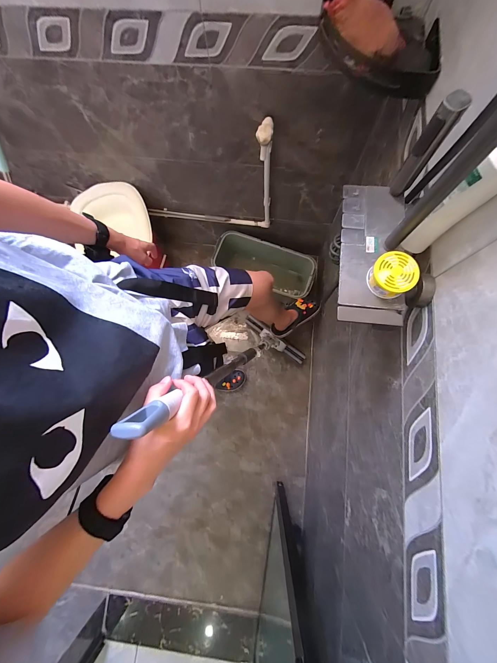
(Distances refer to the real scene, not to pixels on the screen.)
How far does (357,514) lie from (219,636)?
1235mm

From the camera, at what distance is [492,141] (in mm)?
249

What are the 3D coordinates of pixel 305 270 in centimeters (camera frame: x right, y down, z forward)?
(32.2, -33.6, 141.4)

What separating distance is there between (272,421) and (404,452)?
3.191 ft

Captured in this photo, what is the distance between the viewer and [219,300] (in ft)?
2.064

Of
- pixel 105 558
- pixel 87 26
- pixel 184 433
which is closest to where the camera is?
pixel 184 433

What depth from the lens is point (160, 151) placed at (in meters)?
1.000

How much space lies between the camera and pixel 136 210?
1.269 m

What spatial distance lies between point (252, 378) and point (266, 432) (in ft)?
0.997

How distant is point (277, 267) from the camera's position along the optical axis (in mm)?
1459

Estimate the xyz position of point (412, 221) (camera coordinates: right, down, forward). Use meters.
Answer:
(0.242, -0.161, 0.374)

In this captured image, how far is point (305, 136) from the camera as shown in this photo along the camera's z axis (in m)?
0.845

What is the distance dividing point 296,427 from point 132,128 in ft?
4.824

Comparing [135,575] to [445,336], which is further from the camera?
[135,575]

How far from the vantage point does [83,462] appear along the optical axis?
260 mm

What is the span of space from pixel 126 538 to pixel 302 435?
1.058 metres

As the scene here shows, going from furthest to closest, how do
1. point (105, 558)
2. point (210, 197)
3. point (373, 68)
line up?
1. point (105, 558)
2. point (210, 197)
3. point (373, 68)

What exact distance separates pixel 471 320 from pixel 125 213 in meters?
1.424

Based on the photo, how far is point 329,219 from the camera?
121.6 cm

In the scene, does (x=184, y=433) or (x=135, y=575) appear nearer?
(x=184, y=433)

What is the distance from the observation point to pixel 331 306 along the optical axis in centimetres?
123.6

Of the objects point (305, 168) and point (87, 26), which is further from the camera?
point (305, 168)

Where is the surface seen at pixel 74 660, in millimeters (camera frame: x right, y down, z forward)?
(-724, 1374, 1053)
